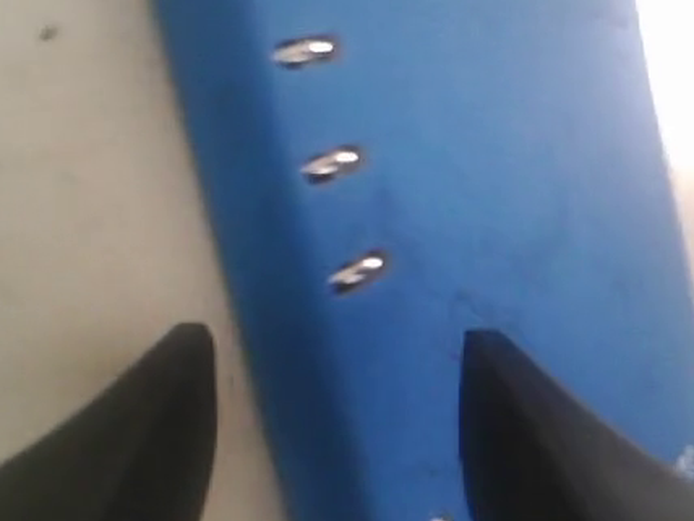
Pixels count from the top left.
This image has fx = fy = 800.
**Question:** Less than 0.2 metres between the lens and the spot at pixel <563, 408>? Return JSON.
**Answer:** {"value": true}

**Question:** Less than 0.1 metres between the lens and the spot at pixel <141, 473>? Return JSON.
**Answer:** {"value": true}

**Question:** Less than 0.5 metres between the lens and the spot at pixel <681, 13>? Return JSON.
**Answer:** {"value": true}

